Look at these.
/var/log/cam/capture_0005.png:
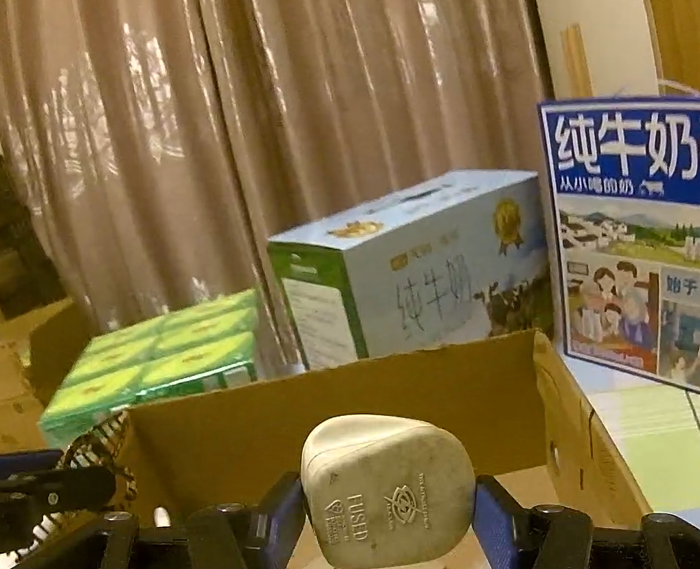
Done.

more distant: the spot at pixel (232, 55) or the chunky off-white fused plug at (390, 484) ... The spot at pixel (232, 55)
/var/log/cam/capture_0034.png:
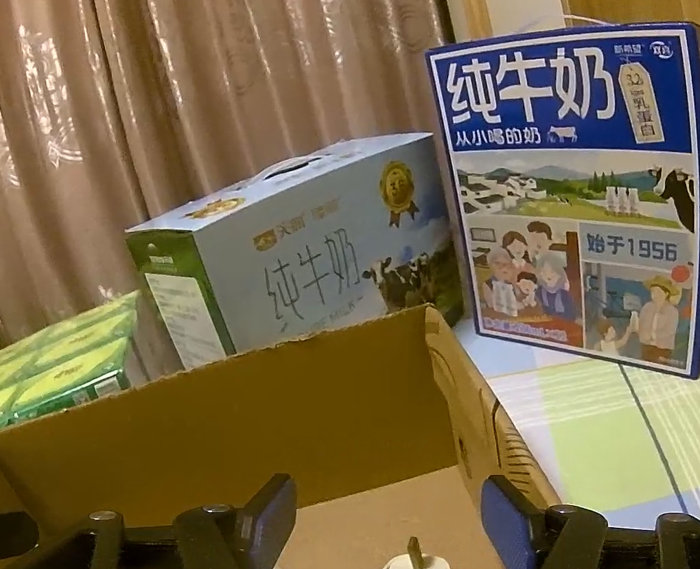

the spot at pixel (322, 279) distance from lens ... 40.1 centimeters
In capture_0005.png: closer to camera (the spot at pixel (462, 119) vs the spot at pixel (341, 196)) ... The spot at pixel (462, 119)
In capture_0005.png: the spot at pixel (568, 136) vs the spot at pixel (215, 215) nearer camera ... The spot at pixel (568, 136)
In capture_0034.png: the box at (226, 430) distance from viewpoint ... 31.1 centimeters
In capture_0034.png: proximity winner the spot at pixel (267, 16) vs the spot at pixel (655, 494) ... The spot at pixel (655, 494)
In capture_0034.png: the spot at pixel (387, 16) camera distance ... 119.6 centimeters
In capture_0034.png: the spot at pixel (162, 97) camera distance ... 126.8 centimeters
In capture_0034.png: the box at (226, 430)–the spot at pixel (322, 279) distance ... 14.4 centimeters
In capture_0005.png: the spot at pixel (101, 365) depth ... 59.0 centimeters
